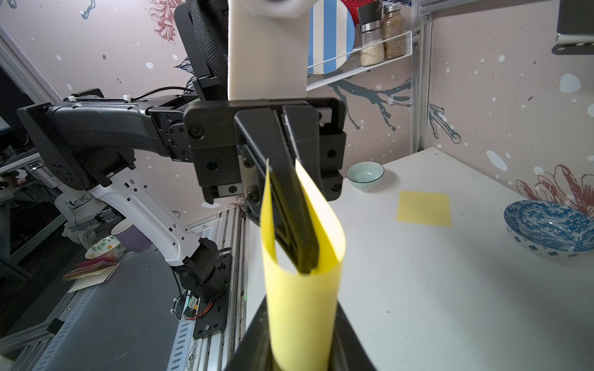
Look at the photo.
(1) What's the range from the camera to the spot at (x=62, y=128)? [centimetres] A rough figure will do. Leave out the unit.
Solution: 28
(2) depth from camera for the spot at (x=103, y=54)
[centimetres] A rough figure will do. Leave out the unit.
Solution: 52
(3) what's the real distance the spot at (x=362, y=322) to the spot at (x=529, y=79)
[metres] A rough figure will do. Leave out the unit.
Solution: 0.59
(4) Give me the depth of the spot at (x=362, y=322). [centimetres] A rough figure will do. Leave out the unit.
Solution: 39
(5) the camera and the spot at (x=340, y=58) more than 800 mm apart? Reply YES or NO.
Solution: NO
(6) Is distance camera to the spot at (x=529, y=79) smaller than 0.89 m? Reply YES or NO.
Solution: YES
